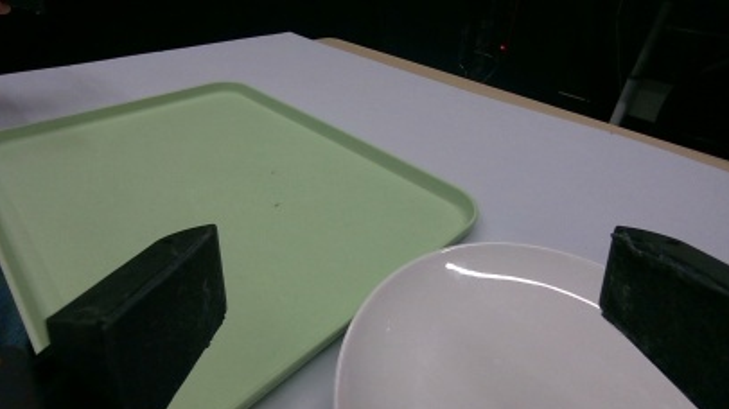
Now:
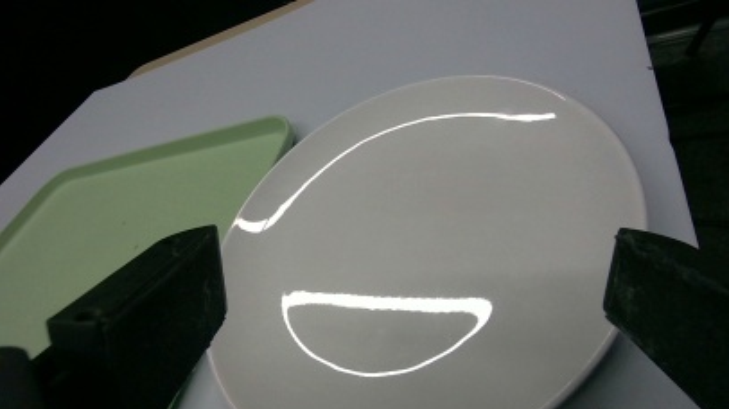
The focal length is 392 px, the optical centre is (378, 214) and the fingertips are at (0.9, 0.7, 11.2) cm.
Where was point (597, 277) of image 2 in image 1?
out of view
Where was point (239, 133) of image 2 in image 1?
[422, 180]
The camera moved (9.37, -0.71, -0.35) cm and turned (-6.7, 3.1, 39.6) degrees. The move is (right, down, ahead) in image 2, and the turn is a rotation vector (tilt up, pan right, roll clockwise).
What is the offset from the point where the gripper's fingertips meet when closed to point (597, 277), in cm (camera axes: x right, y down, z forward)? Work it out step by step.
Same point in image 1: out of view, so can't triangulate
Depth ≈ 13.8 cm
Right of the camera = (x − centre x) × depth / focal length = (597 − 378) × 13.8 / 392 = 7.7 cm
Down from the camera = (y − centre y) × depth / focal length = (277 − 214) × 13.8 / 392 = 2.2 cm
From the fingertips = (right, down, depth) − fingertips = (7.7, 2.2, 13.8) − (0.9, 0.7, 11.2) = (6.8, 1.5, 2.6) cm
Between the fingers? no
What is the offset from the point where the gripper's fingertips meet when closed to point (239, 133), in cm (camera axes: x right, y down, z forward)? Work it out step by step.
Same point in image 1: (422, 180)
Lens distortion: small
With the camera's turn undone = (422, 180) rotated by (6.7, -3.1, -39.6) degrees = (355, 123)
Shift in x = 355 − 239 = 116 px
Pixels from centre = 355 − 378 = -23 px
Depth = (focal length × move right − pixels from centre × move ahead) / shift = (392 × 9.37 − (-23) × (-0.35)) / 116 = (3673.04 − 8.05) / 116 = 3664.99 / 116 = 31.6 cm
Right of the camera = (x − centre x) × depth / focal length = (239 − 378) × 31.6 / 392 = -11.2 cm
Down from the camera = (y − centre y) × depth / focal length = (133 − 214) × 31.6 / 392 = -6.5 cm
From the fingertips = (right, down, depth) − fingertips = (-11.2, -6.5, 31.6) − (0.9, 0.7, 11.2) = (-12.1, -7.2, 20.4) cm
Between the fingers? no
